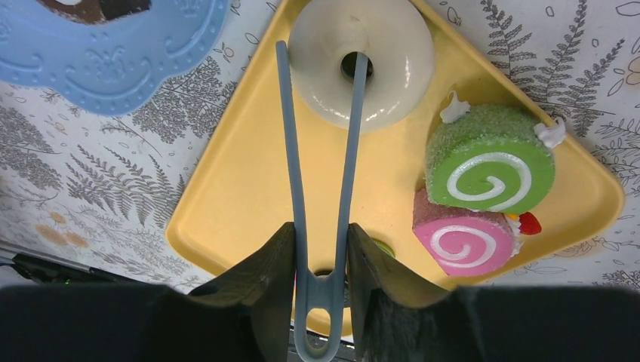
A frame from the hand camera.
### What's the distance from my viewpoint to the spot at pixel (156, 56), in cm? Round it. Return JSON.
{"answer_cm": 19}

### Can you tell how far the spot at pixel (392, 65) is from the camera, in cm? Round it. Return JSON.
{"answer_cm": 14}

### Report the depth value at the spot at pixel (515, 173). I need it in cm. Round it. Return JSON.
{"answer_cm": 15}

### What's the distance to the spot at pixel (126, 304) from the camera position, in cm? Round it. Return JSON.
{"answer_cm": 3}

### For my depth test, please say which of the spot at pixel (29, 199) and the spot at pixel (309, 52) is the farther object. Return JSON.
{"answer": "spot at pixel (29, 199)"}

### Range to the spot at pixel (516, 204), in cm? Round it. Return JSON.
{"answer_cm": 17}

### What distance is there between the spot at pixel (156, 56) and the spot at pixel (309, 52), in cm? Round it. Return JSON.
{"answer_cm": 10}

